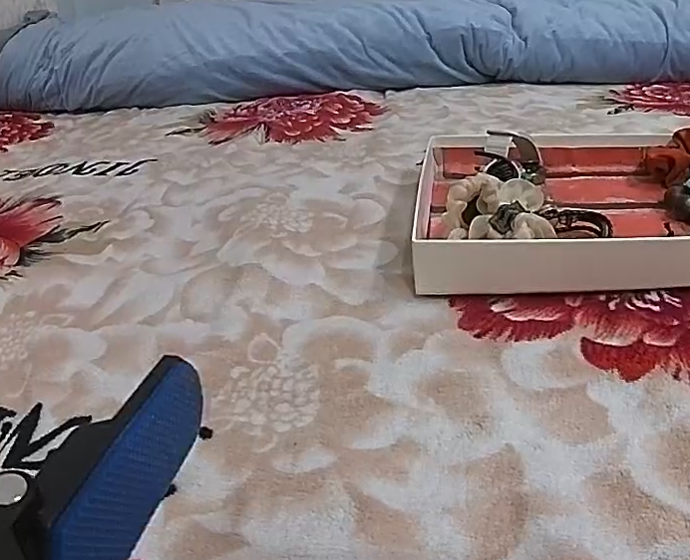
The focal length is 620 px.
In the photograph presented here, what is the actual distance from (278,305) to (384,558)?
19.4cm

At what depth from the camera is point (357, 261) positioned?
1.370ft

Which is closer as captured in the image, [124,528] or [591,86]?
[124,528]

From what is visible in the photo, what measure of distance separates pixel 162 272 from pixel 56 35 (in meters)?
0.86

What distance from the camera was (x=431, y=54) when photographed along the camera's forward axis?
2.948 feet

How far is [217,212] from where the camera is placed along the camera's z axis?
51.8cm

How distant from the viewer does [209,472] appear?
0.25m

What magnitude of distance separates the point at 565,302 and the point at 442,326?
3.05 inches

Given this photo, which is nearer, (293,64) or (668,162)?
(668,162)

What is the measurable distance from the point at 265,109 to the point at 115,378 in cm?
62.4

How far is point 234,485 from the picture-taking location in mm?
245

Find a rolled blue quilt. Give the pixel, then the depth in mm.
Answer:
(502, 38), 874 mm

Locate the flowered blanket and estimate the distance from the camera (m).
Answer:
[350, 450], 0.260 m

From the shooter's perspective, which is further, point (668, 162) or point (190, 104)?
point (190, 104)

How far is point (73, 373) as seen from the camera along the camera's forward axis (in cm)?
32.1

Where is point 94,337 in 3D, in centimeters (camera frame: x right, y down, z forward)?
(-15.4, 3.8, 35.5)

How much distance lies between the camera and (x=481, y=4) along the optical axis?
3.028 feet

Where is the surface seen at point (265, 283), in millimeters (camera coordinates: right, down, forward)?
(-51, 3, 398)

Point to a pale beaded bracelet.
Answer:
(502, 215)

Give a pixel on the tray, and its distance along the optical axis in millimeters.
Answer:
(650, 256), 326 millimeters

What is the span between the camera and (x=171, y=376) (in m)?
0.11
